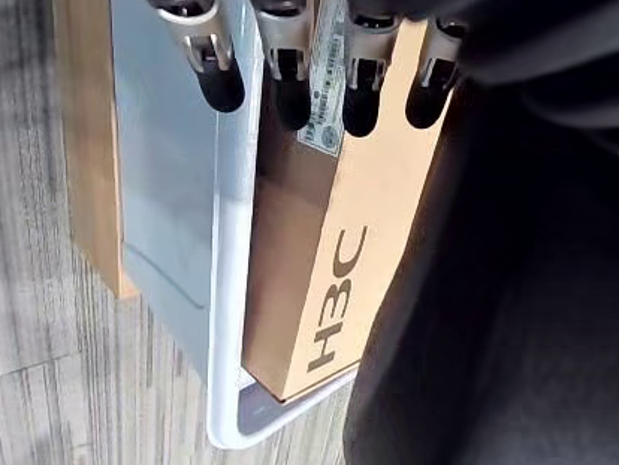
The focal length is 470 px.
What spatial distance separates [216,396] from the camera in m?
0.444

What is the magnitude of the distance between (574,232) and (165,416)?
1168 mm

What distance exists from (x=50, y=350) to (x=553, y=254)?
957 millimetres

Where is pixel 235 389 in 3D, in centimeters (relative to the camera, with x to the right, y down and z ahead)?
(-7.0, 14.9, 44.2)

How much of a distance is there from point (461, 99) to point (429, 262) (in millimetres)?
43

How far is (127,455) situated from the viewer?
1090 millimetres

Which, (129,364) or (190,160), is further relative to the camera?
(129,364)

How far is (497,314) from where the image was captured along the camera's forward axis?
0.345 feet

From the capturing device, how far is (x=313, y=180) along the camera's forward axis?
1.170 feet

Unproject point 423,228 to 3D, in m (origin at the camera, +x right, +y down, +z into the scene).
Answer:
(0.028, -0.001, 0.114)

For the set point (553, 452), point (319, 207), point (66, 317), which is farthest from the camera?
point (66, 317)

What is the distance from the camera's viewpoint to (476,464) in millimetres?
101

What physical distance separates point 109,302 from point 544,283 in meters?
0.923

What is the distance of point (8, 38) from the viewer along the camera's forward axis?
660mm

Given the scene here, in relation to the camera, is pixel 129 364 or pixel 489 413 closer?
pixel 489 413

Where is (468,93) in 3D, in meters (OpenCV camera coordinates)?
(0.039, -0.034, 0.113)

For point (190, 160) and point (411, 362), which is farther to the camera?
point (190, 160)

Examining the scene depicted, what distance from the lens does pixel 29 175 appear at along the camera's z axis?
74.3cm

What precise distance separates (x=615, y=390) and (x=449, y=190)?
58mm

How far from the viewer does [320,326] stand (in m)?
0.406

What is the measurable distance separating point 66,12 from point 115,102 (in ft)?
0.528

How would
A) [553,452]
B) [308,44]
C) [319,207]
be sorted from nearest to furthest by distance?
[553,452] < [308,44] < [319,207]

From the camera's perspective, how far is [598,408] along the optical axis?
97 mm
